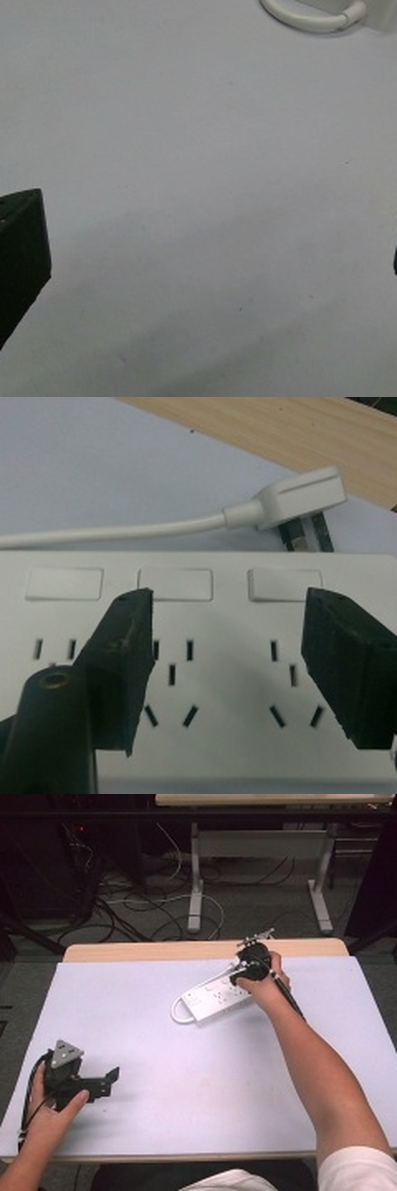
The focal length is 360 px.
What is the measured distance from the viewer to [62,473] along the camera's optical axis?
199 mm

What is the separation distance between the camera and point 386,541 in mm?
181

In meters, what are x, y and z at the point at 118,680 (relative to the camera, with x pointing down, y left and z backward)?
(0.017, 0.016, -0.070)

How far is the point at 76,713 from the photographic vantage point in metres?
0.060

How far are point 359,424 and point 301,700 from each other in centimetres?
20.8

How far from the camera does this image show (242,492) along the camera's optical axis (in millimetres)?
194

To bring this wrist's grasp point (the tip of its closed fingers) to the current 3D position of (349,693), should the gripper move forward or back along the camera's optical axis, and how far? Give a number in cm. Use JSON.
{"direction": "back", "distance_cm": 3.7}

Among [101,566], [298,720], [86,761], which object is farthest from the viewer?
[101,566]

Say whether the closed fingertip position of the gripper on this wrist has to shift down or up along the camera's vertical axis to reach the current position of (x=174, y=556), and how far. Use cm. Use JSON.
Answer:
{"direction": "up", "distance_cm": 2.3}

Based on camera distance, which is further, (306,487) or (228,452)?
(228,452)

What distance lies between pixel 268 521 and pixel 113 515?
3.22 inches

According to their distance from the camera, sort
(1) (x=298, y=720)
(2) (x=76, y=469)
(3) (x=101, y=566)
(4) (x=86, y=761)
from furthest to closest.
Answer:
1. (2) (x=76, y=469)
2. (3) (x=101, y=566)
3. (1) (x=298, y=720)
4. (4) (x=86, y=761)

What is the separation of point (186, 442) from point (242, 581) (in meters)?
0.107

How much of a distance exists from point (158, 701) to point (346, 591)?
8.6cm

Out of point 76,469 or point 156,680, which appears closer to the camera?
point 156,680

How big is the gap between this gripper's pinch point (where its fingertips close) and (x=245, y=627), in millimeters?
29

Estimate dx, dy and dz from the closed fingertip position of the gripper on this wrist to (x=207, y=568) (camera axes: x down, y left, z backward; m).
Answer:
(-0.018, 0.004, -0.036)

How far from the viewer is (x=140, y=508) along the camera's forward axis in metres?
0.190

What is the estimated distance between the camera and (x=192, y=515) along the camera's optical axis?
0.619 feet

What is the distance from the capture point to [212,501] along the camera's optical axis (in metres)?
0.192

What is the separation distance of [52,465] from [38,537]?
2.27 inches

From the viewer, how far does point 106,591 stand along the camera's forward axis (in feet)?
0.471

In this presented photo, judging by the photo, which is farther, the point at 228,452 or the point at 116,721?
the point at 228,452

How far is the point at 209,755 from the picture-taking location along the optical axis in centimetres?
12.1

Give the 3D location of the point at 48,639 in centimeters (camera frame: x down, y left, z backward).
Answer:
(1.7, 5.7, -13.6)

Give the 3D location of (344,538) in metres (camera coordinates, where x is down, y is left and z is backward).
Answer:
(-0.029, -0.074, -0.182)

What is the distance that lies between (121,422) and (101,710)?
19.2 centimetres
